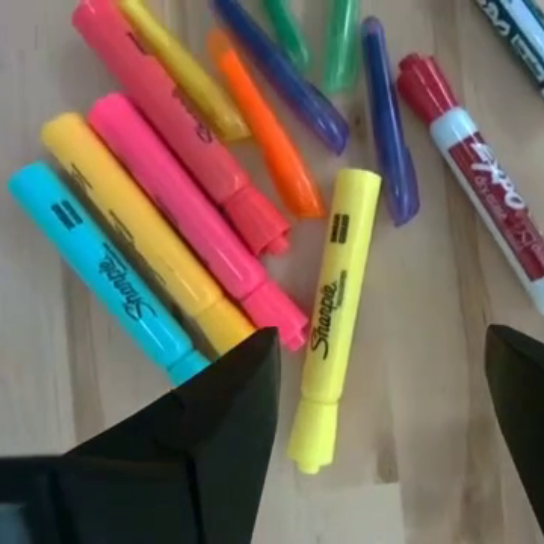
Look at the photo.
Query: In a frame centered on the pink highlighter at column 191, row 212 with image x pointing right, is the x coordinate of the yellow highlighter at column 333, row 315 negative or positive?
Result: positive
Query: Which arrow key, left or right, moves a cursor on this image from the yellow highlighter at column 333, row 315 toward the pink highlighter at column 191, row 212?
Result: left
